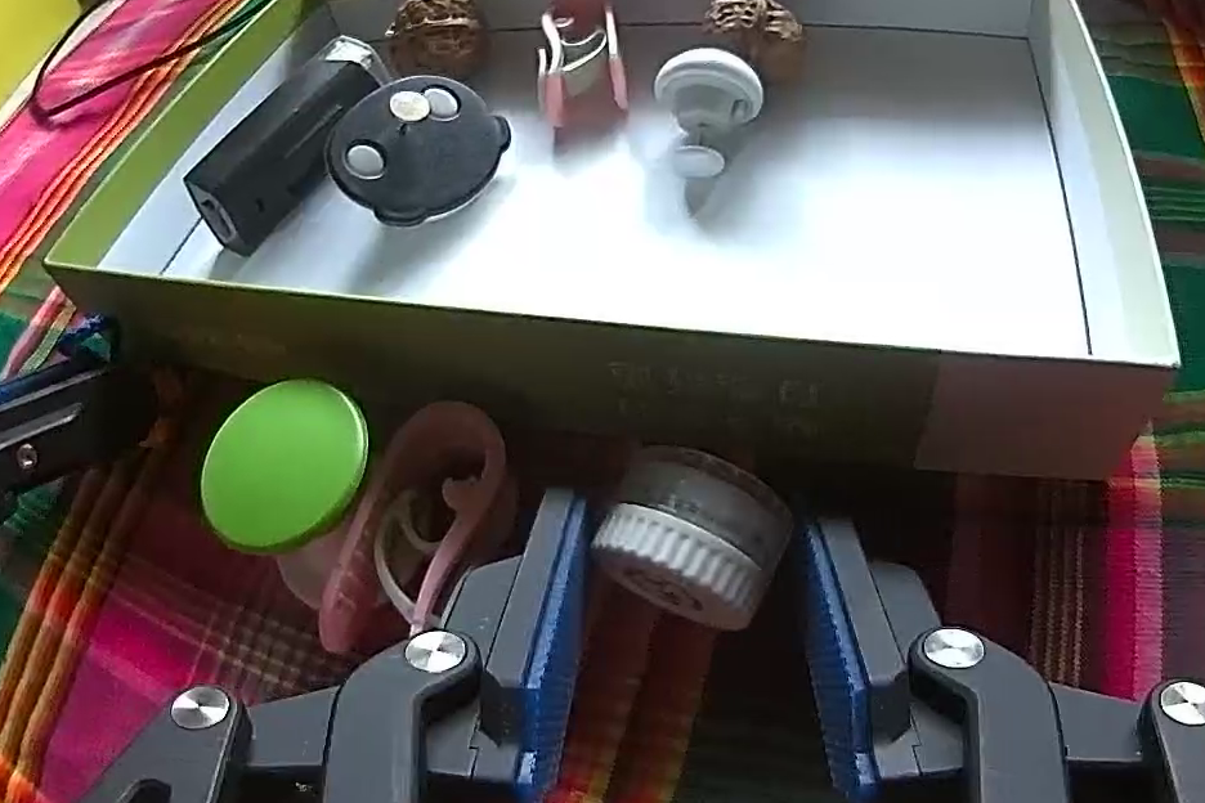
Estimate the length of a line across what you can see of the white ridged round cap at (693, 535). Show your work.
Actual span ≈ 2.6 cm
Endpoints: (612, 496), (774, 574)
Span in the image = √((774 − 612)² + (574 − 496)²) = 180 px
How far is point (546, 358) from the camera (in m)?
0.12
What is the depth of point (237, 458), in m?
0.12
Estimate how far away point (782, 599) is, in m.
0.12
